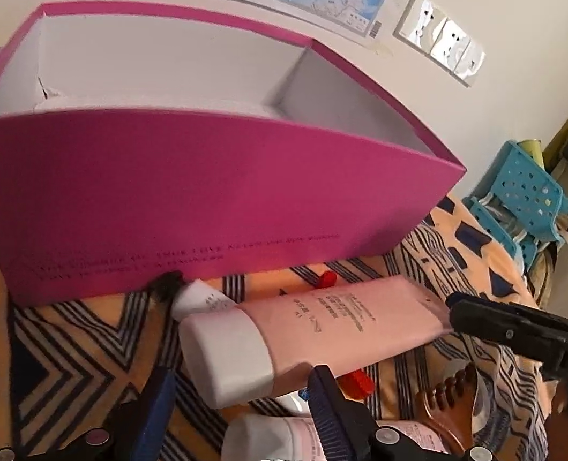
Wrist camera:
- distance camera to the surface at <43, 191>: 90 mm
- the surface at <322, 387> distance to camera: 97 mm
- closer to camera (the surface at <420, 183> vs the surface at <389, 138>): The surface at <420, 183>
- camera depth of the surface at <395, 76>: 489 mm
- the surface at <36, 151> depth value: 78 mm
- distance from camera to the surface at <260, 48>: 329 mm
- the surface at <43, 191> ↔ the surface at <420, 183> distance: 210 mm
